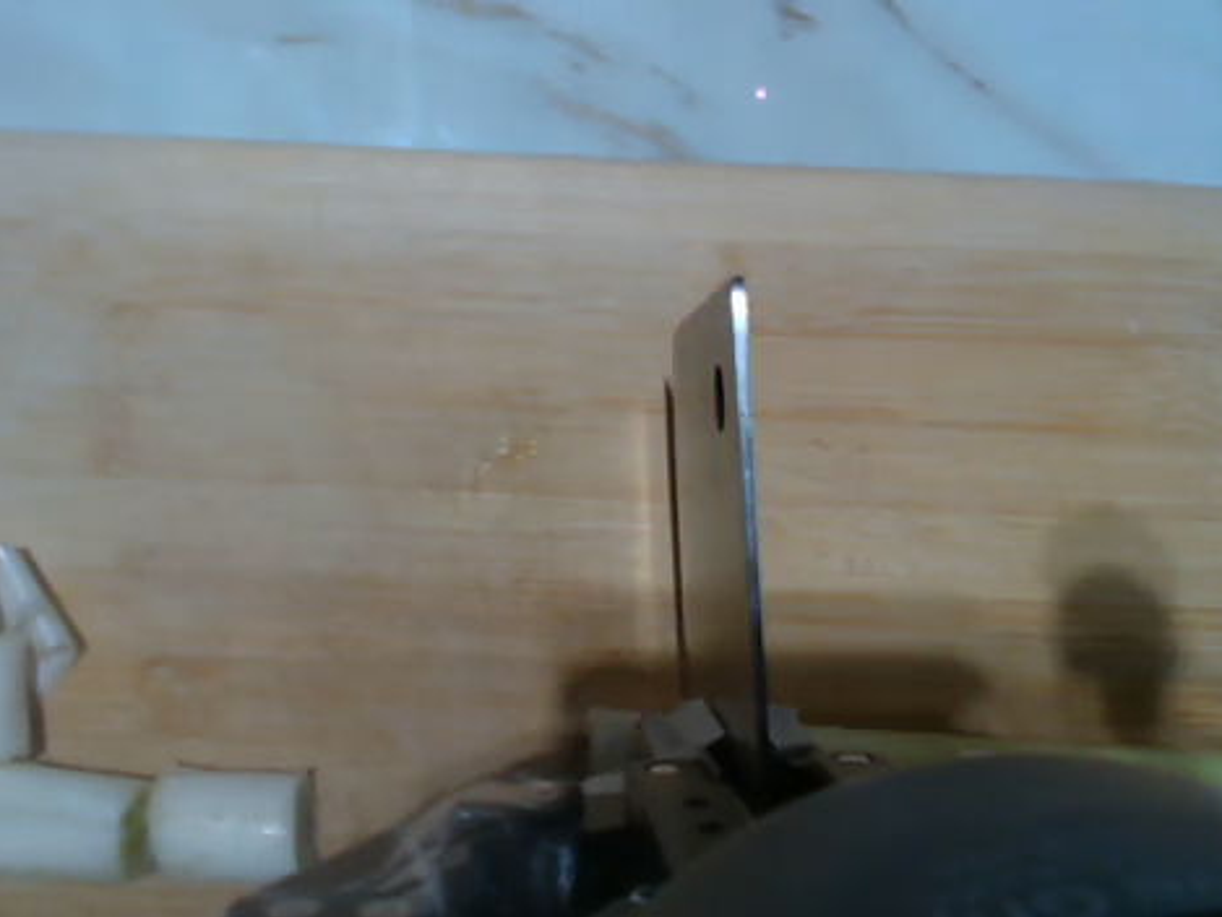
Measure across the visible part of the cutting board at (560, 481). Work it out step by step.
Physical span ≈ 13.5 cm
Opposite edges: (549, 745), (575, 162)
Span in pixels = √((575 − 549)² + (745 − 162)²) = 584 px
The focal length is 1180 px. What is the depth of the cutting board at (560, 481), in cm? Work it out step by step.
Distance from the camera = focal length × physical span ÷ span in pixels = 1180 × 13.5 ÷ 584 = 27.3 cm
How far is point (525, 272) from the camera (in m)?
0.272
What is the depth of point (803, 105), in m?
0.292
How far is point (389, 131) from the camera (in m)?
0.290
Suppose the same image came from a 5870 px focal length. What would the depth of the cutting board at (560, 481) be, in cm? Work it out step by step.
Distance from the camera = focal length × physical span ÷ span in pixels = 5870 × 13.5 ÷ 584 = 135.7 cm
